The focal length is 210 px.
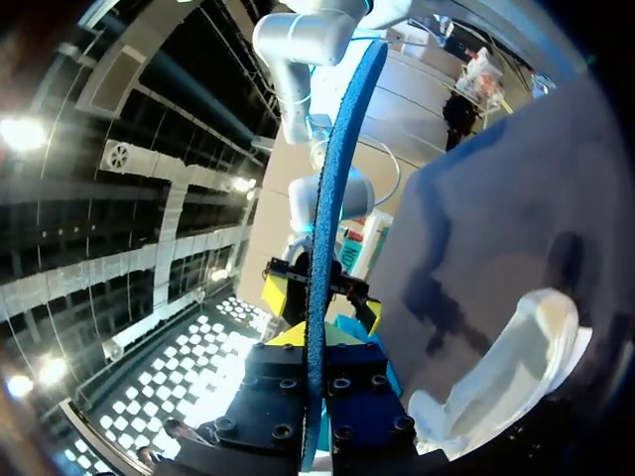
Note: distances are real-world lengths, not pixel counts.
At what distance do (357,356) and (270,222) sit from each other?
2.365 metres

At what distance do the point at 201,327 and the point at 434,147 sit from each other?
8.479m

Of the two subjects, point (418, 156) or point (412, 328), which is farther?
point (418, 156)

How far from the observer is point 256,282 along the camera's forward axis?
8.613 ft

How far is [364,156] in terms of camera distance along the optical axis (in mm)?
1987

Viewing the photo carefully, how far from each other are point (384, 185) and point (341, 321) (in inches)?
69.39

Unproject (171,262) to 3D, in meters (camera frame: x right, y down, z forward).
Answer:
(-4.502, 0.597, 5.402)

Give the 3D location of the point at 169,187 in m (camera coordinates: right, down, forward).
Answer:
(-3.943, -1.486, 4.506)

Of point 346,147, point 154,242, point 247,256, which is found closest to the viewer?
point 346,147

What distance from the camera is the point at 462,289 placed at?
1.050ft

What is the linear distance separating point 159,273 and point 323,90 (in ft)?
20.701

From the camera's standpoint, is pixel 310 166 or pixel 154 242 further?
pixel 154 242

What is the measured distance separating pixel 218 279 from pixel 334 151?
9.026 metres

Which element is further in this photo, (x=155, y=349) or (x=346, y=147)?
(x=155, y=349)

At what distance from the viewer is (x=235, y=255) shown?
813.3 centimetres

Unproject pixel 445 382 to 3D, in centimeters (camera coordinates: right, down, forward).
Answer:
(21.9, 23.4, 24.4)

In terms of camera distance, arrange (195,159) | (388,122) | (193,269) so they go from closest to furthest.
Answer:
(388,122), (195,159), (193,269)

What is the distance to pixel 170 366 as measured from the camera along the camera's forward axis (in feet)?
14.963

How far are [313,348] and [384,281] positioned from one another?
30.06 inches

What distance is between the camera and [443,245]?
45.1 centimetres

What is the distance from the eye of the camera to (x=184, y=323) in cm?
633.3

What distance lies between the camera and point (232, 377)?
18.399 ft

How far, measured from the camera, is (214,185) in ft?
20.202
